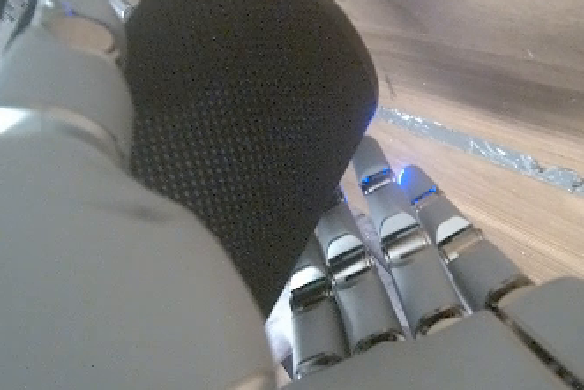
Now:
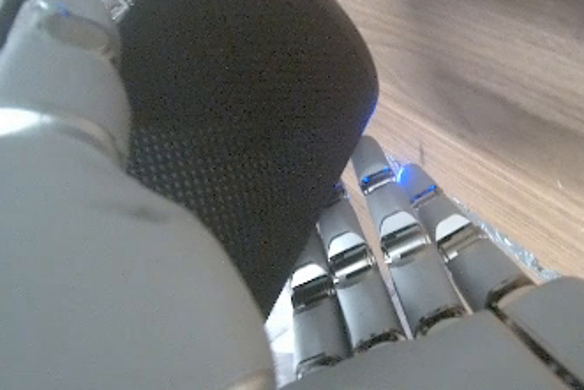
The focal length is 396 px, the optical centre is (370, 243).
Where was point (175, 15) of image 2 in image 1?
moved
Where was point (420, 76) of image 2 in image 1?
out of view
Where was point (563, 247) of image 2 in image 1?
[555, 133]
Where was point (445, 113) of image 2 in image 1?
[391, 22]
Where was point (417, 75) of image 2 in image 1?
out of view
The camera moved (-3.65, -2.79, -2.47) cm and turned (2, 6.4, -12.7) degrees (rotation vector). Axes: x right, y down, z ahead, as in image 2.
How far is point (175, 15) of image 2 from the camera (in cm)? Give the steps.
Same point in image 1: it moved, so can't triangulate
Depth by eye ≈ 10.0 cm
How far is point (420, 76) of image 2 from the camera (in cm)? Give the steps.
Same point in image 1: out of view, so can't triangulate
Depth by eye ≈ 25.1 cm
